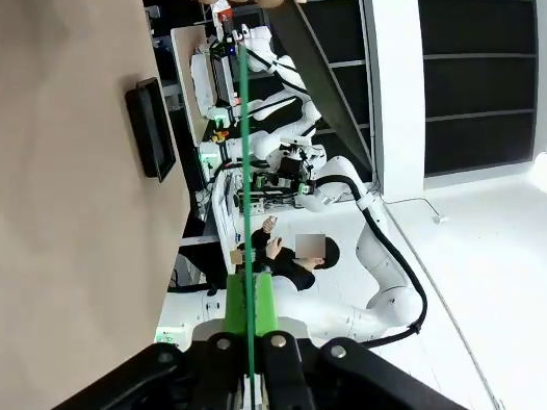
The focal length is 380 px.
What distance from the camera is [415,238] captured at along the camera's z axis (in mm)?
4384

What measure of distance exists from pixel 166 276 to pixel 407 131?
469.3 cm

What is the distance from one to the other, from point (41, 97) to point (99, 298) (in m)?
0.249

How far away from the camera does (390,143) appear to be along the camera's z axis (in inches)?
191.84

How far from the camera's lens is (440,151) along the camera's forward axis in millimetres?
5152

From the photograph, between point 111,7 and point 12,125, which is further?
point 111,7

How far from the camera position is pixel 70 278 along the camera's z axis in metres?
0.364

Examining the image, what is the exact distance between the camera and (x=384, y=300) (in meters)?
0.955

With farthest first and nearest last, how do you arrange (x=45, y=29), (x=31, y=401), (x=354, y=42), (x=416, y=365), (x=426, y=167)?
(x=426, y=167) → (x=354, y=42) → (x=416, y=365) → (x=45, y=29) → (x=31, y=401)

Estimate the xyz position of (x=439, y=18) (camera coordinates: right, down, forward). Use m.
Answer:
(2.196, -2.403, 4.173)

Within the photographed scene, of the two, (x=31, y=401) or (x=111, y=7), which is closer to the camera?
(x=31, y=401)

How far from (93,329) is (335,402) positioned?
38.0cm

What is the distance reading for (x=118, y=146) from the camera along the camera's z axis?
555 mm

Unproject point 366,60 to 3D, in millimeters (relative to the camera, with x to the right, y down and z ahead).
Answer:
(1233, -1868, 4584)

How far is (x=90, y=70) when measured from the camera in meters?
0.471

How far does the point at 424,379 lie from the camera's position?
2.715 metres

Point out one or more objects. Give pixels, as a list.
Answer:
- PCB (244, 168)

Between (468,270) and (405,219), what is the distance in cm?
127.6
